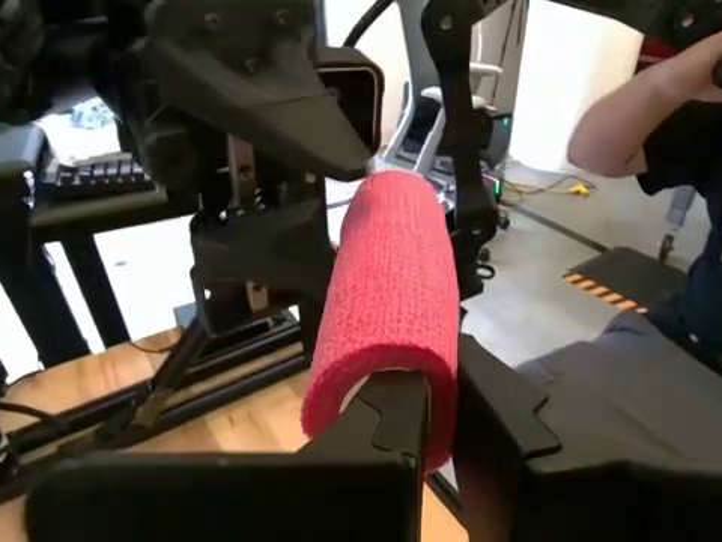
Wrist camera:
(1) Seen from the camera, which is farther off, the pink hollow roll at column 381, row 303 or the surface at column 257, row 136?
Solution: the surface at column 257, row 136
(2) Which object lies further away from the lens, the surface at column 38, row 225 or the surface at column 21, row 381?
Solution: the surface at column 38, row 225
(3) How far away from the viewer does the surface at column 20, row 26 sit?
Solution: approximately 23.1 centimetres
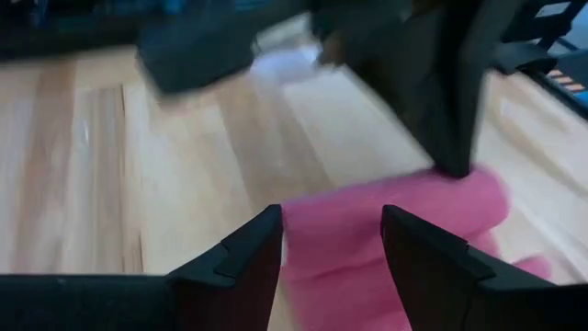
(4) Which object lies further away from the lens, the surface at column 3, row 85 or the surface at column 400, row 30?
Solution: the surface at column 3, row 85
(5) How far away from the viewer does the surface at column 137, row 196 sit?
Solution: approximately 16.1 centimetres
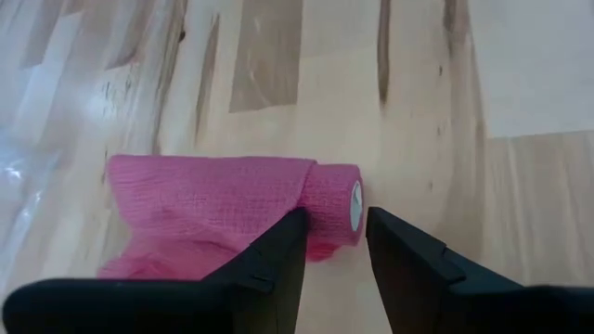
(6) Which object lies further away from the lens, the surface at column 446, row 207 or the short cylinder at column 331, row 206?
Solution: the surface at column 446, row 207
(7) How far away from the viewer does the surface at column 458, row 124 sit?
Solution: approximately 14.5 centimetres
